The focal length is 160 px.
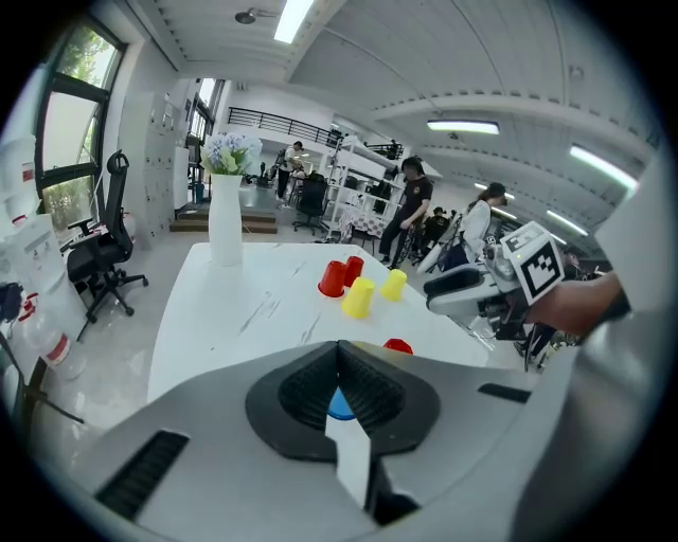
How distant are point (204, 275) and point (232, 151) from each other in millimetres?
299

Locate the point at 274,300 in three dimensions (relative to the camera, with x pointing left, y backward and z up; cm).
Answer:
(14.1, -34.5, -7.6)

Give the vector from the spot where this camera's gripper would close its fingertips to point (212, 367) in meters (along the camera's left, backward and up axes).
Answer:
(0.194, -0.069, -0.098)

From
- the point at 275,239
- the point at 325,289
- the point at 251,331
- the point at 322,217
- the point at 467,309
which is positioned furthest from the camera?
the point at 322,217

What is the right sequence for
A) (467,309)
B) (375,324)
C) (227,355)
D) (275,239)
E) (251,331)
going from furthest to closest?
(275,239) > (375,324) > (251,331) > (227,355) > (467,309)

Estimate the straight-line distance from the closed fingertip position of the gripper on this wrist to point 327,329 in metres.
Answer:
0.219

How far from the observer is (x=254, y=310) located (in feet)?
0.991

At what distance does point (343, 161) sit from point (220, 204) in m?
3.307

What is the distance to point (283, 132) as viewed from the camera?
5.663m

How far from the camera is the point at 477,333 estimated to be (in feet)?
5.164

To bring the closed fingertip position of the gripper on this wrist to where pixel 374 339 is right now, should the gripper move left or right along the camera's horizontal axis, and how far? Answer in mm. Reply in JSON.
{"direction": "right", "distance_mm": 72}

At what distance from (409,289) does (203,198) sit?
4.068 m

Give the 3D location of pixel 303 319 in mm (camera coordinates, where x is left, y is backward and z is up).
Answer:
(70, -320, -110)

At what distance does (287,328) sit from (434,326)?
39.1 centimetres

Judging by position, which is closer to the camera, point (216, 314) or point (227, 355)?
point (227, 355)

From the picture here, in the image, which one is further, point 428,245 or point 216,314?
point 428,245

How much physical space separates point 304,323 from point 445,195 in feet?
21.332

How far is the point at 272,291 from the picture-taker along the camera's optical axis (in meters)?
0.367

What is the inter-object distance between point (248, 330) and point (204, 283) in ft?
0.595

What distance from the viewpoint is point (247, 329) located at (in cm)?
25.9

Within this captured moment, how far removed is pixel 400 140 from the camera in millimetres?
3404

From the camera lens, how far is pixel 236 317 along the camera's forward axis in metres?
0.274

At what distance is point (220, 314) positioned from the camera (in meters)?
0.265

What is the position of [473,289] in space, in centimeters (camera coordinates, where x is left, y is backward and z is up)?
(-18.2, -17.4, -3.0)

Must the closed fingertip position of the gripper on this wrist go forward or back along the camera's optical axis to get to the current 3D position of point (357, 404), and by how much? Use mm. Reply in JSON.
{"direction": "back", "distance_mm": 30}

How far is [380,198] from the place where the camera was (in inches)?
132.67

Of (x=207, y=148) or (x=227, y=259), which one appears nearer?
(x=207, y=148)
